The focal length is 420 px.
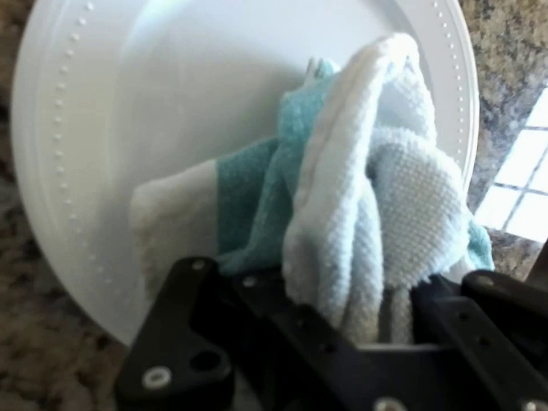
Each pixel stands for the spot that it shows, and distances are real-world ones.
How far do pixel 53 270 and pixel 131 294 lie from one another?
2.6 cm

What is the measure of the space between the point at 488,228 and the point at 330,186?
0.171m

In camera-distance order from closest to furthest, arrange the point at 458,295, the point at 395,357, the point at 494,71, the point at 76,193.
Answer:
the point at 395,357 < the point at 458,295 < the point at 76,193 < the point at 494,71

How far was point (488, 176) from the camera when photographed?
22.5cm

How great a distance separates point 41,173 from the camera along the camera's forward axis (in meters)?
0.128

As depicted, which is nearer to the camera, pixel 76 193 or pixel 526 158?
pixel 76 193

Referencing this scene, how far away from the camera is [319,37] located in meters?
0.162

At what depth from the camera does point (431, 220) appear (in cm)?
11.2

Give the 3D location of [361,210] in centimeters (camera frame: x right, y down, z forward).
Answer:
(2.2, 0.1, 10.5)

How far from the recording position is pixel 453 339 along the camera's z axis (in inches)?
3.51

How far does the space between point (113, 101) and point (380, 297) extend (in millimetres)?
102

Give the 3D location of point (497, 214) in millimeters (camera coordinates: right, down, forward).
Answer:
(127, 5, 236)

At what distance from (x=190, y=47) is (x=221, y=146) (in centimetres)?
3.5

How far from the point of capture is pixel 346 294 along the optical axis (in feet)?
0.337

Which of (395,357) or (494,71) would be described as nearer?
(395,357)

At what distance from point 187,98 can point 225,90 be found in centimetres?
1.4

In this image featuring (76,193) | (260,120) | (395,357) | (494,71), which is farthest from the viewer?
(494,71)

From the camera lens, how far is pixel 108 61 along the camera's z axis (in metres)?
0.132

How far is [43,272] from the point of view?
0.139 metres

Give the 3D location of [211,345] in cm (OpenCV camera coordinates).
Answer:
(-1.4, 3.1, 9.2)

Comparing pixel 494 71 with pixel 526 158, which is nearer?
pixel 494 71

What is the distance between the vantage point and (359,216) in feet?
0.345
